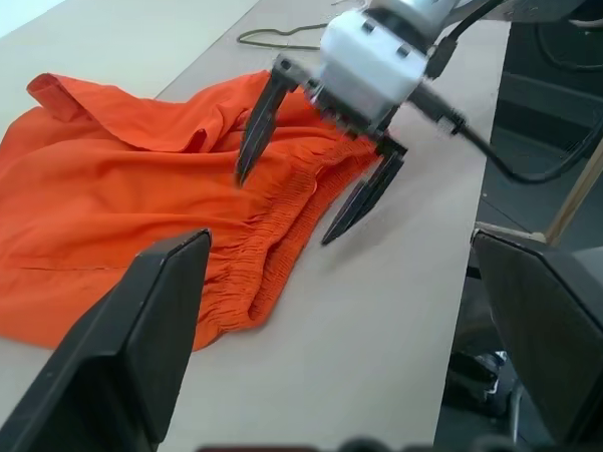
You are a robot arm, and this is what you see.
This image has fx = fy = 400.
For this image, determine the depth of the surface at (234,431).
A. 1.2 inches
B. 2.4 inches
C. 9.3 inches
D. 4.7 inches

C

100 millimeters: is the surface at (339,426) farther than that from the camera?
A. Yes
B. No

A

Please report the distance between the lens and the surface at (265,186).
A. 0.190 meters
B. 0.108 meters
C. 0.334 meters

C

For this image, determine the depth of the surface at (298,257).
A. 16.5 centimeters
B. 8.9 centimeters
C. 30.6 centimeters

C

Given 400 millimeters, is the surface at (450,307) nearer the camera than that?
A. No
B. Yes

B

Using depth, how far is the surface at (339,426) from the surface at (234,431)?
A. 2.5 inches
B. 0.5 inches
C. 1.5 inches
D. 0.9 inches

A

